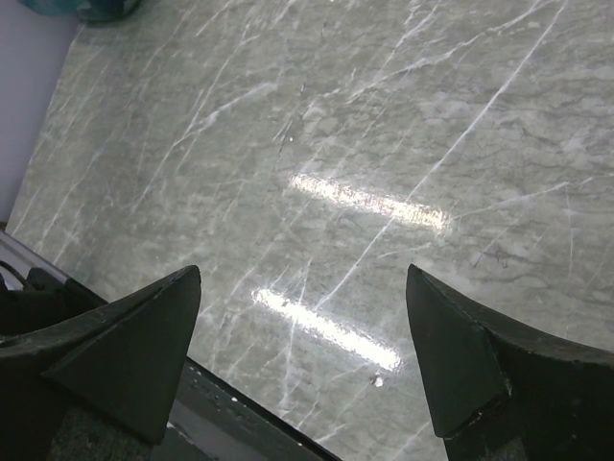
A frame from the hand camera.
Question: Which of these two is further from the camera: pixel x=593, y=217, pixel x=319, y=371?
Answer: pixel x=319, y=371

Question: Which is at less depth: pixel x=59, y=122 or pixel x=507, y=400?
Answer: pixel x=507, y=400

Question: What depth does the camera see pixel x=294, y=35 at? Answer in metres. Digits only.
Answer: 0.413

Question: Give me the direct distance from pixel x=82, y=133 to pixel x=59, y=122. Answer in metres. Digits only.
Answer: 0.078

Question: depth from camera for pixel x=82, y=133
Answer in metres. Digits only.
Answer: 0.576

